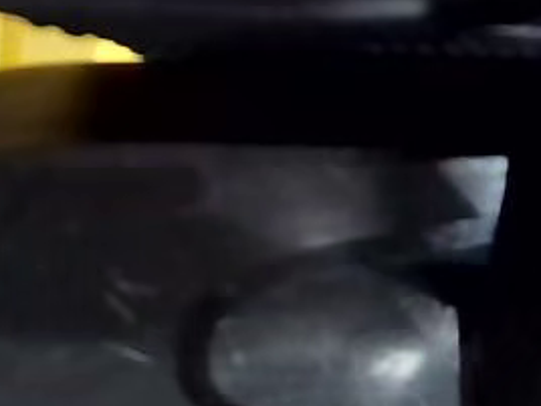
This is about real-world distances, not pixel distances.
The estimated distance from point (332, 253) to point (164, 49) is 37 millimetres.
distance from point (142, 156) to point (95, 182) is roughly 9 millimetres
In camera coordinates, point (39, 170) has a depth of 80 millimetres.
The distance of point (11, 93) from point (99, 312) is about 33 millimetres.
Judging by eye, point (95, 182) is 83 millimetres from the camera.
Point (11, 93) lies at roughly 83 millimetres from the camera.
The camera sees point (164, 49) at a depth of 70 millimetres.
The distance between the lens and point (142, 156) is 77 millimetres.
